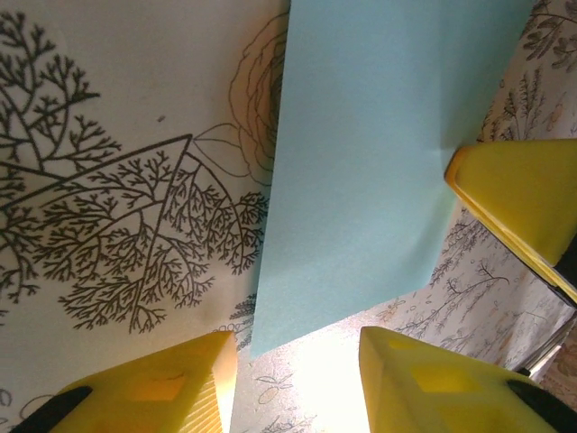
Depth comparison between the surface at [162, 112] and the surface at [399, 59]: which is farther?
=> the surface at [399, 59]
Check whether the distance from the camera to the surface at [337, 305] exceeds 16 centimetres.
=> no
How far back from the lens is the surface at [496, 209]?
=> 10.3 centimetres
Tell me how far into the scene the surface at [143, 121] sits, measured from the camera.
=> 6.4 centimetres
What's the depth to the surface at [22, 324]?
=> 6.7 centimetres
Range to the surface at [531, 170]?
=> 9.6 centimetres
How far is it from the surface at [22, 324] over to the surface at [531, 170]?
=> 12.6 centimetres
